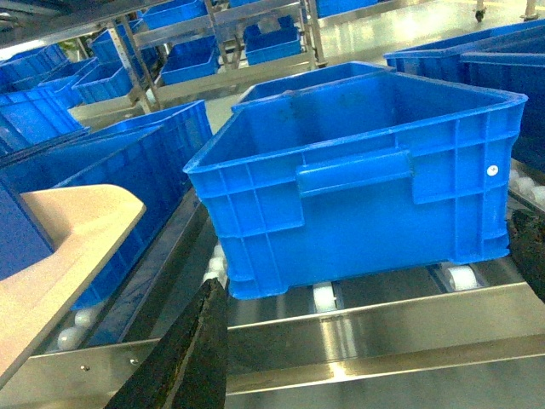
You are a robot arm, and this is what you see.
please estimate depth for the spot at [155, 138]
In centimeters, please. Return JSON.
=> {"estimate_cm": 71.2}
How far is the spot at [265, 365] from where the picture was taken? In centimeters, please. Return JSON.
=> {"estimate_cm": 36.6}
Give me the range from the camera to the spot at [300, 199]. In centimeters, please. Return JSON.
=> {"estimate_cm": 34.2}
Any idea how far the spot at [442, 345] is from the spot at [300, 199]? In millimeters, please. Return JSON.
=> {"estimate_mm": 218}
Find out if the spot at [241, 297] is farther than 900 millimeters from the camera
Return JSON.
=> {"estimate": false}
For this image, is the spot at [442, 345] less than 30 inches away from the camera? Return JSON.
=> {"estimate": true}
